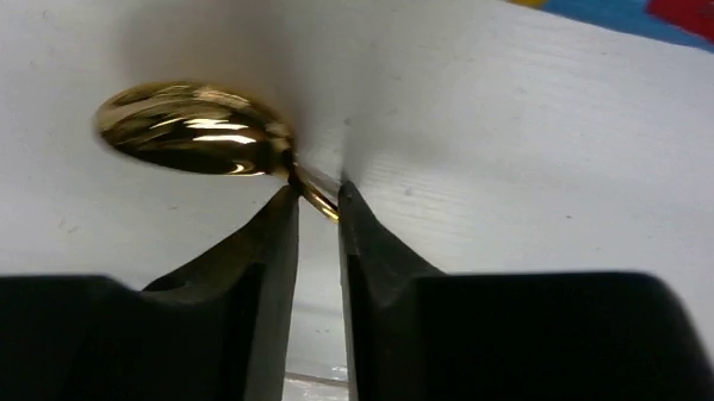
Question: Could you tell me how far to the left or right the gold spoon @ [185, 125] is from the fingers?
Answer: 3.6 cm to the left

